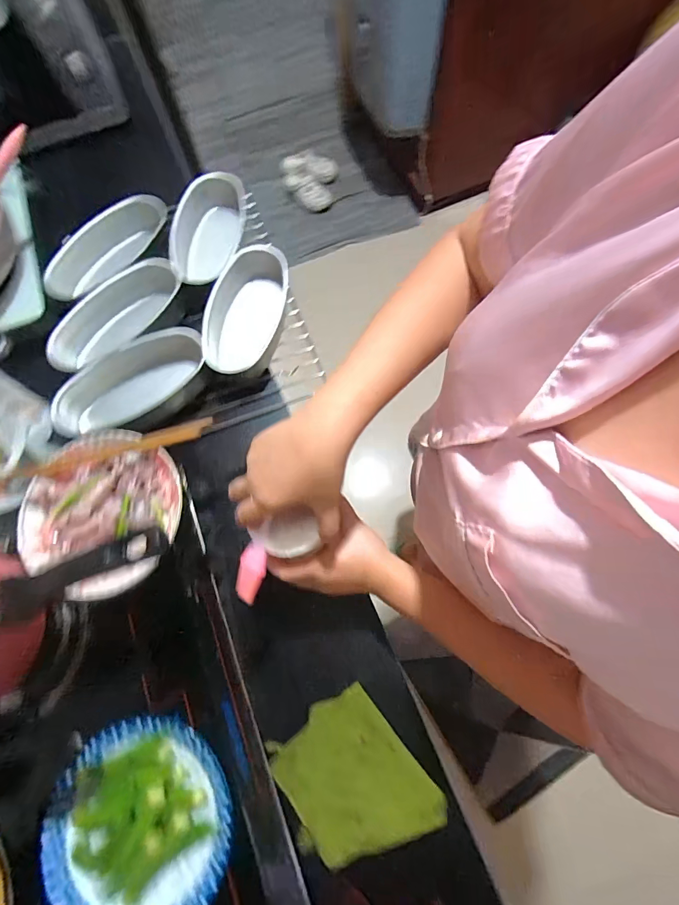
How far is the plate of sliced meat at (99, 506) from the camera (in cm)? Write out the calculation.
Endpoints: (100, 432), (100, 600)
Physical size ~ 19.3 cm
Size in the image = 600 - 432 = 168 px
Focal length ~ 400 px
Depth = focal length * physical size / size in the image = 400 * 19.3 / 168 = 46.0 cm
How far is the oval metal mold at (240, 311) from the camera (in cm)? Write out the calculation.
Endpoints: (267, 244), (237, 379)
Physical size ~ 21.8 cm
Size in the image = sqrt((267 - 237)**2 + (379 - 244)**2) = 138 px
Depth = focal length * physical size / size in the image = 400 * 21.8 / 138 = 63.2 cm
